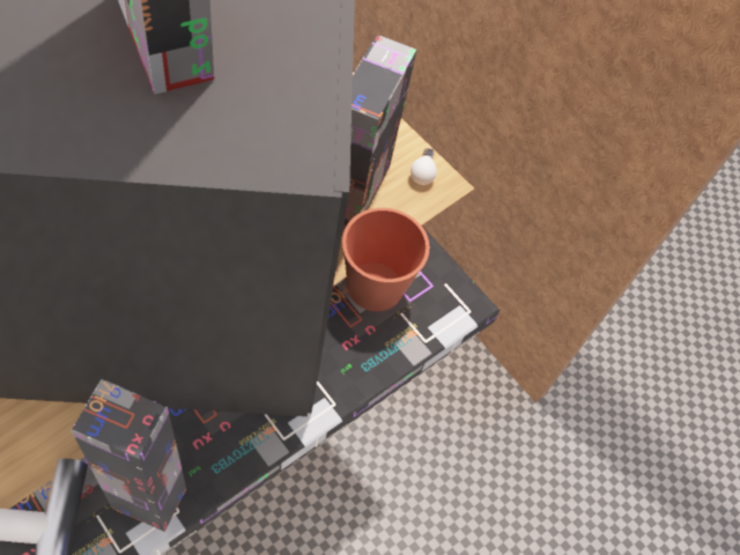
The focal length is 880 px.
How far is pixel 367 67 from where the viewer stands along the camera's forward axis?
764 mm

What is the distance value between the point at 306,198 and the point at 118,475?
0.868 ft

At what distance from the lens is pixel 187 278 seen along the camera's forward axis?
22.34 inches

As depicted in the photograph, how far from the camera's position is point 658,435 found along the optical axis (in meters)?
1.57

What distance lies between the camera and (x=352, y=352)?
822mm

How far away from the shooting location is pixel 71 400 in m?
0.76

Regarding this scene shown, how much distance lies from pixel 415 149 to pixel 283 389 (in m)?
0.34

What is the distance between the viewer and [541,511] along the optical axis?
4.833 ft

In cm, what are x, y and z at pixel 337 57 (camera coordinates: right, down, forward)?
(-2.0, -13.4, 53.7)

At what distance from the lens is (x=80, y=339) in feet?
2.14

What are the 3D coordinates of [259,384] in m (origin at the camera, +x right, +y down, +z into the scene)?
(-0.091, 0.088, 0.722)

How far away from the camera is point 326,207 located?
0.49m

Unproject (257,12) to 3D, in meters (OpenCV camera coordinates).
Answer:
(-0.070, -0.166, 0.548)

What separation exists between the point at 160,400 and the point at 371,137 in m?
0.29

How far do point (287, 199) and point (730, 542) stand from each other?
1.28 meters

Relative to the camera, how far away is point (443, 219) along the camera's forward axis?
1494 mm

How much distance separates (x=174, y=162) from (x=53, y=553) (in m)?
0.37
